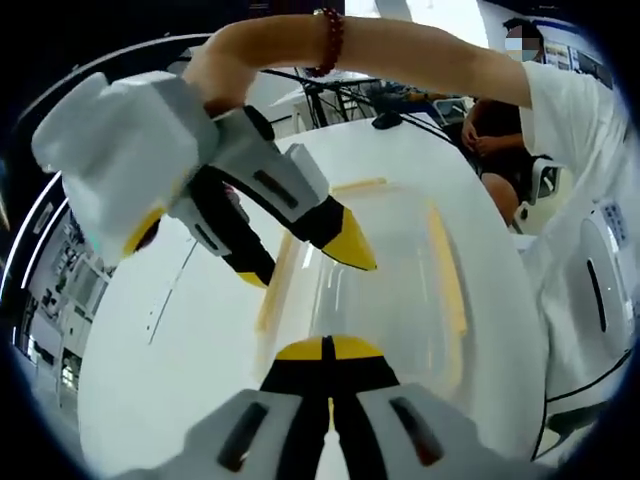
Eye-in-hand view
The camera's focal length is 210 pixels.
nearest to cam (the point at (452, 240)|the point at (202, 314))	point at (452, 240)
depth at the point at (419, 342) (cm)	16.1
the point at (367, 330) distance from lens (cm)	18.6
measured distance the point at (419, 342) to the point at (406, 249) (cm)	10.9
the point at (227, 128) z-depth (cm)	7.6
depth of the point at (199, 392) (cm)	17.3
